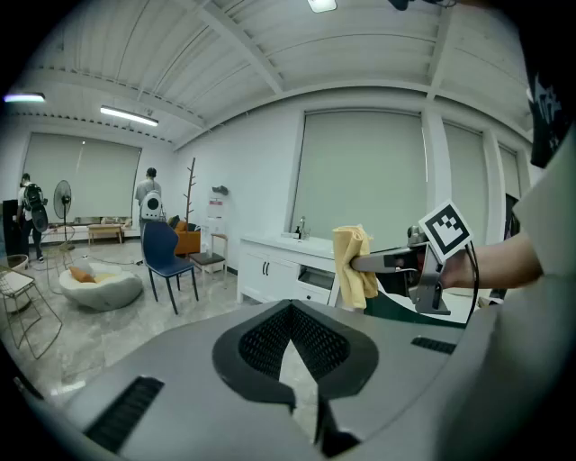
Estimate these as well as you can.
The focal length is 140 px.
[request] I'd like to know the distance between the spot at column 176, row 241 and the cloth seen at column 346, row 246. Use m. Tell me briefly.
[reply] About 1.77m apart.
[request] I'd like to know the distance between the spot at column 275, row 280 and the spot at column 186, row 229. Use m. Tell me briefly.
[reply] About 1.58m apart.
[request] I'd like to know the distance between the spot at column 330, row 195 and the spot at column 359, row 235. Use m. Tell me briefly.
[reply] About 1.43m apart.
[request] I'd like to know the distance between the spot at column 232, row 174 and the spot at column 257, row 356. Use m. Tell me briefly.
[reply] About 2.38m apart.
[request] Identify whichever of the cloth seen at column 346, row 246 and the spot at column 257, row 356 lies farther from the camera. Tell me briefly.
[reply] My answer is the cloth seen at column 346, row 246.
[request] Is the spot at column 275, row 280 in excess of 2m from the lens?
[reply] no
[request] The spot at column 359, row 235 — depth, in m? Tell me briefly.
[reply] Around 0.22m.
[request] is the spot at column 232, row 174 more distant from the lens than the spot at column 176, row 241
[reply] yes
